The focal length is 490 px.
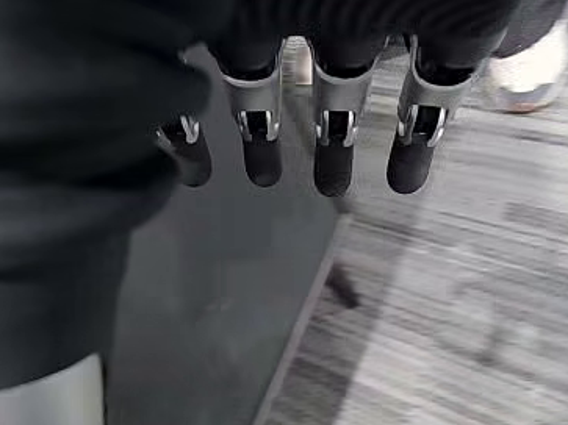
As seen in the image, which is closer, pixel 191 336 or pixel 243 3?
pixel 243 3

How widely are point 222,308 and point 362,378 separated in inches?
13.62

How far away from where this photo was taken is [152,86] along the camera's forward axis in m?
0.059

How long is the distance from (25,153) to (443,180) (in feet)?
2.406

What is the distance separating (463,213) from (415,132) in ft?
1.939

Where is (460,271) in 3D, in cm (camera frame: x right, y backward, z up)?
(24.2, -66.5, -8.0)

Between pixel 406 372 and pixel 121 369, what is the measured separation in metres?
0.435

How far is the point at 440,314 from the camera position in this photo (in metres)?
0.646

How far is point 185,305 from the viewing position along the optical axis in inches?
13.20

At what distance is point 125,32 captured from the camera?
0.055 meters

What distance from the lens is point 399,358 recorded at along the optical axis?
63.7 cm

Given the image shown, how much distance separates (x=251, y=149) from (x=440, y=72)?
0.070 meters

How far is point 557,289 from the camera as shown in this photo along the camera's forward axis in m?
0.611

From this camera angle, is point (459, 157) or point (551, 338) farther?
point (459, 157)

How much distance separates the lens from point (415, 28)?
88mm

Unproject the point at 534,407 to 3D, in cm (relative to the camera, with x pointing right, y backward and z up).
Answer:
(30.0, -55.6, -23.2)

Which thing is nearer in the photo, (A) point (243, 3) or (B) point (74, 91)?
(B) point (74, 91)

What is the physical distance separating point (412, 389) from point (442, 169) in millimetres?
329

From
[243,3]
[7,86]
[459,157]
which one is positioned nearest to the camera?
[7,86]

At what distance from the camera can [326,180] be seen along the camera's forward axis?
18.4cm

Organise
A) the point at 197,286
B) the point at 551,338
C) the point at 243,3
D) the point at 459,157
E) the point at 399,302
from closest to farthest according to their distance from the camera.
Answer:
the point at 243,3, the point at 197,286, the point at 551,338, the point at 399,302, the point at 459,157

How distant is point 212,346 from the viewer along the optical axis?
0.373 m

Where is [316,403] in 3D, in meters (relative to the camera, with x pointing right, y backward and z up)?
(0.045, -0.647, -0.263)
